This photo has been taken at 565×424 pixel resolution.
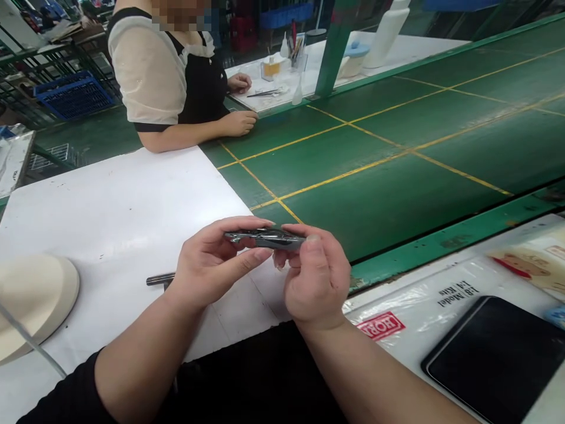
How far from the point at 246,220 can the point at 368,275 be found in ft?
0.82

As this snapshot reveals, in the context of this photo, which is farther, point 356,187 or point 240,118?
point 240,118

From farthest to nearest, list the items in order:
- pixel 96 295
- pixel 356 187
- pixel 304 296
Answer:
pixel 356 187, pixel 96 295, pixel 304 296

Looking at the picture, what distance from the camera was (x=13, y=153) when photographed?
49.8cm

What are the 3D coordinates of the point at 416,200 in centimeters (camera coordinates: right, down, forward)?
(24.1, -2.8, 43.3)

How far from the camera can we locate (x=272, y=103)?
0.66 meters

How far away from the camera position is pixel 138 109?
368mm

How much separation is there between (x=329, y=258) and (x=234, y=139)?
0.53 m

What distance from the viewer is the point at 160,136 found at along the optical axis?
42.5cm

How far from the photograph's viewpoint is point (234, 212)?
0.37 metres

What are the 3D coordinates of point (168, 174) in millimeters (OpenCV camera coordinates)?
(-292, -129, 425)

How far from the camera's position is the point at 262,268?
1.015 ft

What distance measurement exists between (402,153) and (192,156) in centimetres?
51.8

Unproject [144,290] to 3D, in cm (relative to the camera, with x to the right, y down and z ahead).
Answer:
(-23.4, 18.1, 26.7)

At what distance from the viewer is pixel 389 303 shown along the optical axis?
314 mm

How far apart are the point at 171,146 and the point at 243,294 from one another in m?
0.51

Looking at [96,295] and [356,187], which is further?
[356,187]

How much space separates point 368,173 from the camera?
476mm

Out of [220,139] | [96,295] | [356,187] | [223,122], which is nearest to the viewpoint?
[96,295]

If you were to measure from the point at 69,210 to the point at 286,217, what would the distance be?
0.53 metres

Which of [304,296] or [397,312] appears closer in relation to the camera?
[304,296]

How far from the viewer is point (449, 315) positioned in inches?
12.18

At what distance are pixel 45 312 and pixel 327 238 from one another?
0.44 metres
